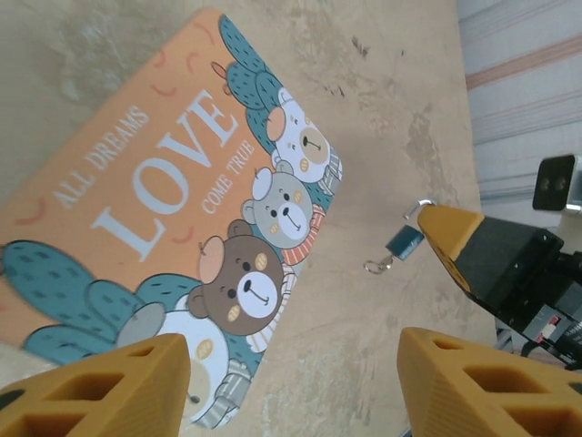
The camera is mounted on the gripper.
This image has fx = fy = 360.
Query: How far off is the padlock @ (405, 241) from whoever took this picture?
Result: 10.5 inches
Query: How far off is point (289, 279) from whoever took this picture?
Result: 7.9 inches
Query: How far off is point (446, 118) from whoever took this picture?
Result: 21.7 inches
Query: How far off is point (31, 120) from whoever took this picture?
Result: 7.3 inches
